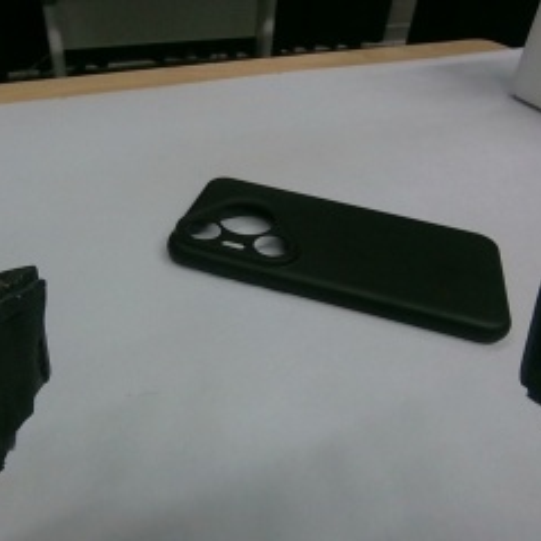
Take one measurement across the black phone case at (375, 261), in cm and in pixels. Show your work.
True span ≈ 16.1 cm
Opposite edges: (185, 214), (506, 294)
Apparent span = √((506 − 185)² + (294 − 214)²) = 331 px
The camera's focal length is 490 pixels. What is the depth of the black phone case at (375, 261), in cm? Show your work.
Distance from the camera = focal length × true span ÷ apparent span = 490 × 16.1 ÷ 331 = 23.8 cm
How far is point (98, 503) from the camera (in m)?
0.155
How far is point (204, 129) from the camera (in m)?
0.362
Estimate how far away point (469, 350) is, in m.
0.215
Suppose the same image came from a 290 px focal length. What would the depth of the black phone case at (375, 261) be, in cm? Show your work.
Distance from the camera = focal length × true span ÷ apparent span = 290 × 16.1 ÷ 331 = 14.1 cm
